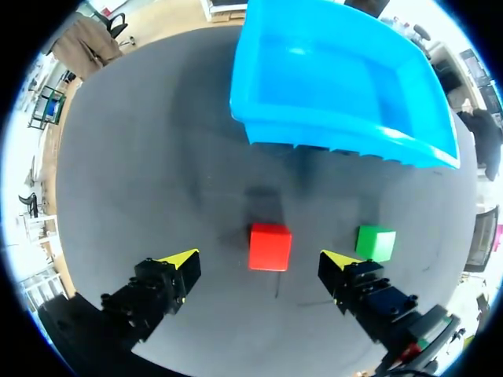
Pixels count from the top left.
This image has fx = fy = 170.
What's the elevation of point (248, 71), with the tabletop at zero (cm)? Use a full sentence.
Measured up from the tabletop, point (248, 71) is at 7.0 centimeters.
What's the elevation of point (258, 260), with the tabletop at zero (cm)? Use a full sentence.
Point (258, 260) is 2.7 centimeters above the tabletop.
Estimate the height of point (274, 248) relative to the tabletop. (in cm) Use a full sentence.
Relative to the tabletop, the height of point (274, 248) is 2.7 centimeters.
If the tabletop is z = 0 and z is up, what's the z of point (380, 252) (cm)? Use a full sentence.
Relative to the tabletop, the height of point (380, 252) is 2.9 centimeters.
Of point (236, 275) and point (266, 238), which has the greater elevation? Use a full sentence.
Of point (236, 275) and point (266, 238), point (266, 238) is higher.
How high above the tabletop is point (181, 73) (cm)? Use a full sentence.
Measured up from the tabletop, point (181, 73) is at 0.0 centimeters.
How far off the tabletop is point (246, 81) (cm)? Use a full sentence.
Point (246, 81) is 7.0 centimeters above the tabletop.
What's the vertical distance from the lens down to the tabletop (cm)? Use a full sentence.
The lens's height over the tabletop is 13.8 centimeters.
